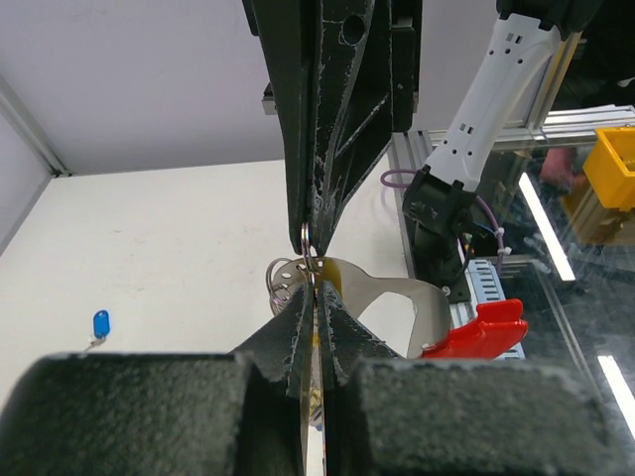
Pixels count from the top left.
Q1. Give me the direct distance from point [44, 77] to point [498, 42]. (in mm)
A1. 757 millimeters

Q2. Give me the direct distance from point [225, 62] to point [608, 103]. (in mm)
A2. 1885 millimeters

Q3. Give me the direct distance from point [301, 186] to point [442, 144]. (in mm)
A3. 389 millimeters

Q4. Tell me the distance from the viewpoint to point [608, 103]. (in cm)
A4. 177 centimeters

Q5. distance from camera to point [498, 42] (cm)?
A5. 42 centimeters

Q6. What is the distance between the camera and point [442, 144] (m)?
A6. 0.48 meters

